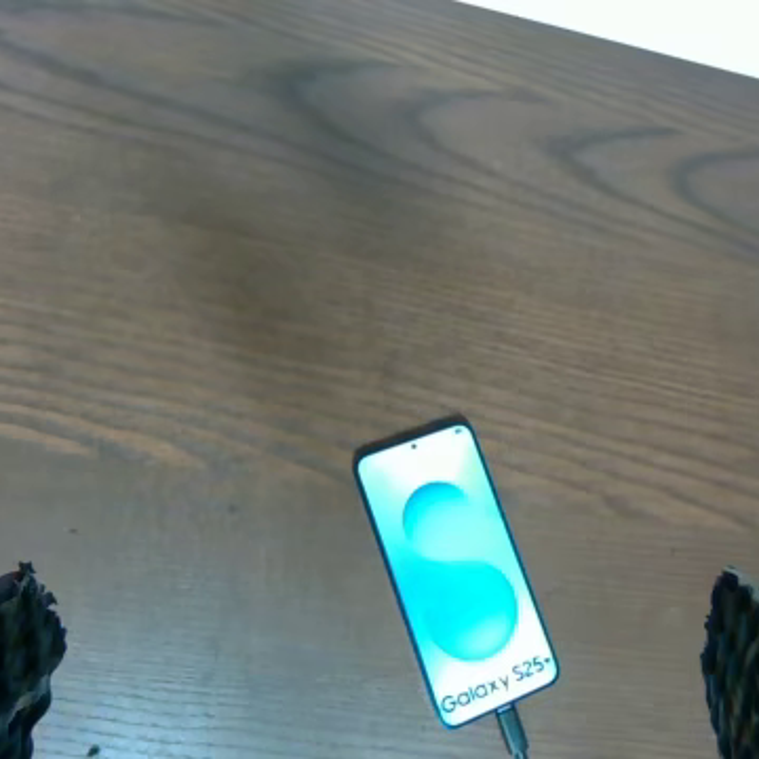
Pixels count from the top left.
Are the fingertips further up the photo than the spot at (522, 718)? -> yes
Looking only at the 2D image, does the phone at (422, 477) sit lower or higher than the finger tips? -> higher
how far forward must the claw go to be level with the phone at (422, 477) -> roughly 26.2 cm
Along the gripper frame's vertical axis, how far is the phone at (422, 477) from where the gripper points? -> 15.4 cm down
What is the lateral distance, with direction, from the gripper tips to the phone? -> 1.9 cm right
